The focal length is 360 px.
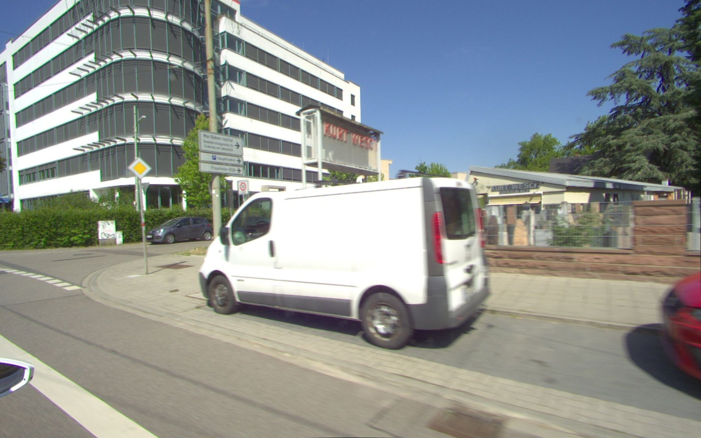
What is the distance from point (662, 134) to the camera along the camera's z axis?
43.7 m

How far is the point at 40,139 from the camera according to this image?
36963 millimetres

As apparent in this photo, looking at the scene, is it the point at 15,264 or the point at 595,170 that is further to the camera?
the point at 595,170

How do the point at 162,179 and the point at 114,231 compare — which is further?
the point at 162,179

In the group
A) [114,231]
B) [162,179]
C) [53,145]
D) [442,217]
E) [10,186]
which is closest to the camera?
[442,217]

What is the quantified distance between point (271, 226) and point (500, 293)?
4046 mm

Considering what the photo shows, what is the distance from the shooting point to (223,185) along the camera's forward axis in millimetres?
31051

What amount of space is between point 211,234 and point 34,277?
7388mm

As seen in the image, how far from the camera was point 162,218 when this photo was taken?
23328mm

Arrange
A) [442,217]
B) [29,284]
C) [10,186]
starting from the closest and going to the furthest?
[442,217] → [29,284] → [10,186]

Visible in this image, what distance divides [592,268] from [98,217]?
23.7 m

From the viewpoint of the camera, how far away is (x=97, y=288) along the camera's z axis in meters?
8.06

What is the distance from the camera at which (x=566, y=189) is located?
20.6 metres

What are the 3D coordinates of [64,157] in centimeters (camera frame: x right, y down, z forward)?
(-2728, -622, 3415)

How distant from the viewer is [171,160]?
2900 centimetres

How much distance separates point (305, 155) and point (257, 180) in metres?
30.3

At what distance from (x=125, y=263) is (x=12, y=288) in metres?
3.72

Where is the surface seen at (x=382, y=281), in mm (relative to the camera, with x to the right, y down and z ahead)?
(366, 617, 4156)

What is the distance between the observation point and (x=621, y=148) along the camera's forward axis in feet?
139

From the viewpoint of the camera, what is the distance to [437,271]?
197 inches

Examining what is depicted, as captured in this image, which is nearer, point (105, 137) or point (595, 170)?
point (105, 137)

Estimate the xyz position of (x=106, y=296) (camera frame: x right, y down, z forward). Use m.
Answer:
(-4.94, 1.38, 7.26)

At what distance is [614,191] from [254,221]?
27.1 meters
